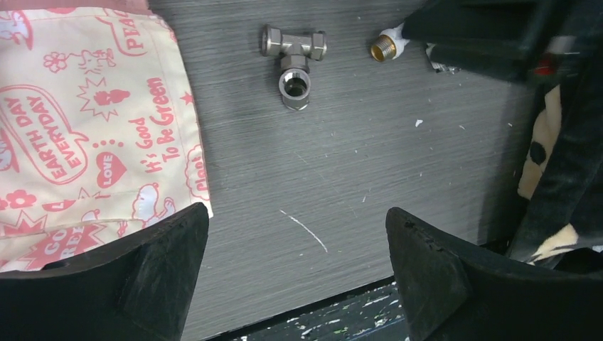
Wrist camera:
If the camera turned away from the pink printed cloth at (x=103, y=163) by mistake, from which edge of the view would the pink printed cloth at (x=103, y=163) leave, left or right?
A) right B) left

B) left

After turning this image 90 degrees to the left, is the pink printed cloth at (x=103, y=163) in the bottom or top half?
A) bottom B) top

A) bottom

